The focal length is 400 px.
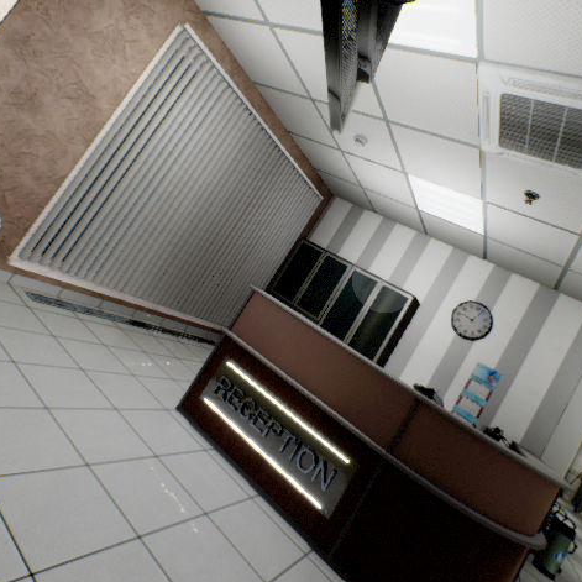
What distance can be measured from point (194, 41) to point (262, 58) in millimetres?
705

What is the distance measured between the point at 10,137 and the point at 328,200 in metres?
5.01

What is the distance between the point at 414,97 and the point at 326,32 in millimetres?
2451

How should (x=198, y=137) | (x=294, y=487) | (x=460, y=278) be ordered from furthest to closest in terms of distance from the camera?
(x=460, y=278) → (x=198, y=137) → (x=294, y=487)

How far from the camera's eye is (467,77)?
8.57ft

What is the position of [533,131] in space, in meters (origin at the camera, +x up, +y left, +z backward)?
(1.16, -1.76, -2.65)

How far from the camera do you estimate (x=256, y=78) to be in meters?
4.63

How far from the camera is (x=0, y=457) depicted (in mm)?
1991

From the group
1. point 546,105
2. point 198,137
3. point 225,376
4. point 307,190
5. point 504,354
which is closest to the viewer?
point 546,105

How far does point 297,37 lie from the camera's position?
338 centimetres

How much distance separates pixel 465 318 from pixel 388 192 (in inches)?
86.1

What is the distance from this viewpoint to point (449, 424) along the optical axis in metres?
2.56

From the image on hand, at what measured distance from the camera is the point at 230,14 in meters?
3.66

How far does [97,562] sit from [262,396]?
4.97ft

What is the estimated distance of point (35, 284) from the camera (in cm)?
416

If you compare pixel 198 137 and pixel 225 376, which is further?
pixel 198 137

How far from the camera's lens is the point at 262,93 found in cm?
493

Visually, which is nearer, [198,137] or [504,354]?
[198,137]

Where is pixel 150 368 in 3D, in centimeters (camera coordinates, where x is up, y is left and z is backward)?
(-72, 133, -398)

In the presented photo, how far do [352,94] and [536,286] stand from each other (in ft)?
16.9

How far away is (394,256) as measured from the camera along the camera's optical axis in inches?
257

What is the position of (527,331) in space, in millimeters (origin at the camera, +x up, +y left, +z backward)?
(-563, -3330, -5382)

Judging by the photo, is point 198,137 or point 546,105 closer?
point 546,105
